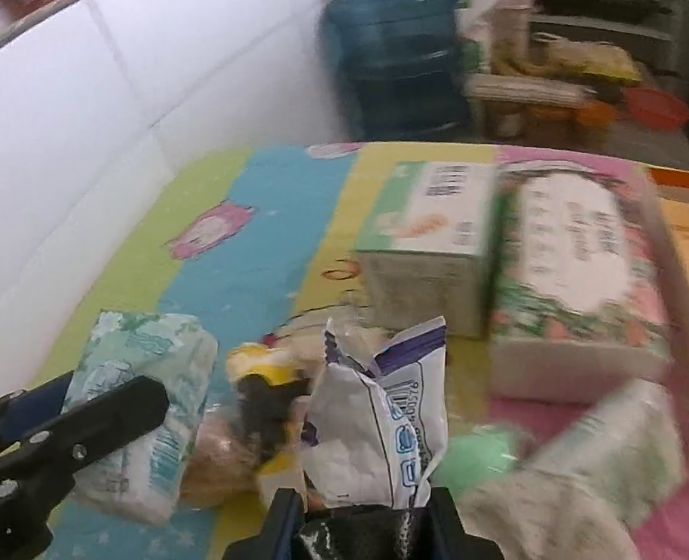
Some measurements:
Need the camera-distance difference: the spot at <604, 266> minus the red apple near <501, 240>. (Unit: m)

no red apple visible

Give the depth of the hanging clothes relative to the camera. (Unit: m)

no hanging clothes in view

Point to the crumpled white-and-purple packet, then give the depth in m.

<382, 425>, 0.101 m

